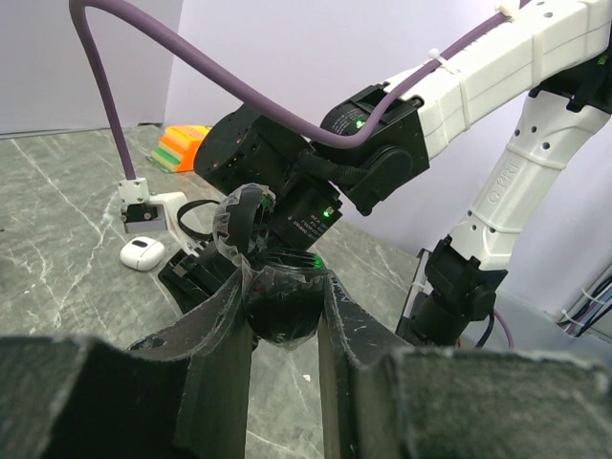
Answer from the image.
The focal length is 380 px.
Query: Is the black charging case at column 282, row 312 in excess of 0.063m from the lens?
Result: yes
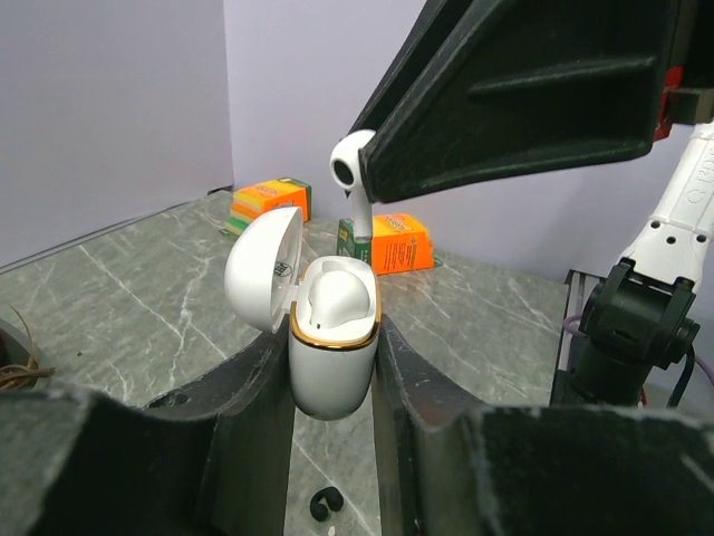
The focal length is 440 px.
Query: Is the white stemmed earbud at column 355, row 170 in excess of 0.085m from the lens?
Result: yes
